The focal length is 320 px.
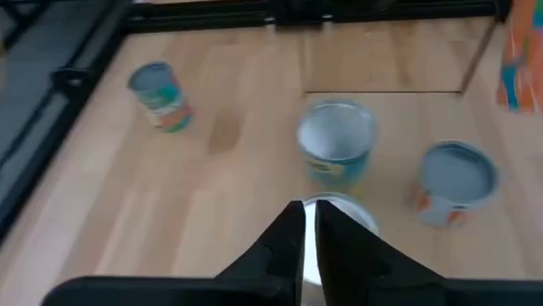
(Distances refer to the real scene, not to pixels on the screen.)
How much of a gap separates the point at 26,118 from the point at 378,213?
7.959 feet

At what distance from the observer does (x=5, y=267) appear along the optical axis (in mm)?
396

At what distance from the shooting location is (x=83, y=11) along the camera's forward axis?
281.5 centimetres

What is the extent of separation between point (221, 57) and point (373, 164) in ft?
1.204

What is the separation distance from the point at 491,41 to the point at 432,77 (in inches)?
5.46

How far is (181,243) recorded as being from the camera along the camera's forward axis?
0.382 meters

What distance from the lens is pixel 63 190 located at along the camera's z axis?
45.6cm

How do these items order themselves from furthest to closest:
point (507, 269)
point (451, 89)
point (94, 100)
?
point (94, 100), point (451, 89), point (507, 269)

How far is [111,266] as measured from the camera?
1.238 feet

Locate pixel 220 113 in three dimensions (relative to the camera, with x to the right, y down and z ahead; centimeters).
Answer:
(-8.1, -6.2, 50.3)

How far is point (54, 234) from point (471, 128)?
0.577 m

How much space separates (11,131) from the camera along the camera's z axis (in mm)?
1994

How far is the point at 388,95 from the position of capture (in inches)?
16.36

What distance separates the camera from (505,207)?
352 millimetres

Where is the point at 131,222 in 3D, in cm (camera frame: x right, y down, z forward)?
(-18.1, 9.0, 40.9)

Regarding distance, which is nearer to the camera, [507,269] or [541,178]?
[507,269]

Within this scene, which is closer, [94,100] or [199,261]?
[199,261]
